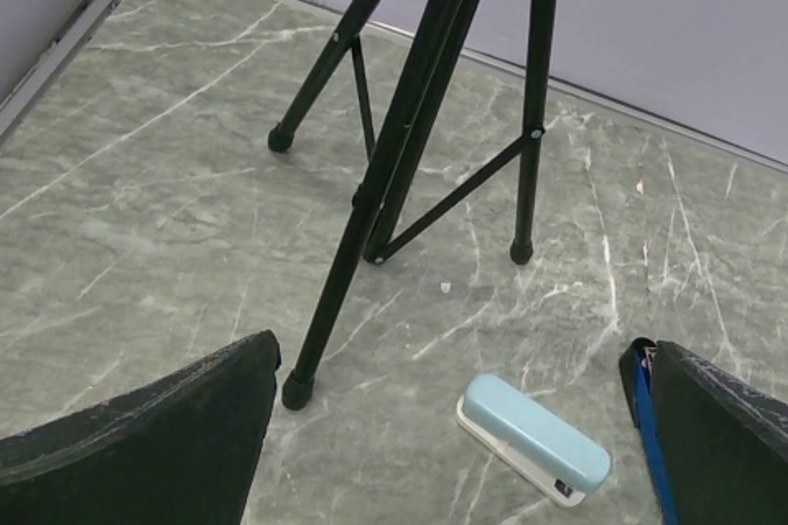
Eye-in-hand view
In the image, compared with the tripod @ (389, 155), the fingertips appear lower.
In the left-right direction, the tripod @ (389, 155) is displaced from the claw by 44 mm to the left.
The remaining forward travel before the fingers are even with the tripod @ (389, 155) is 160 mm.
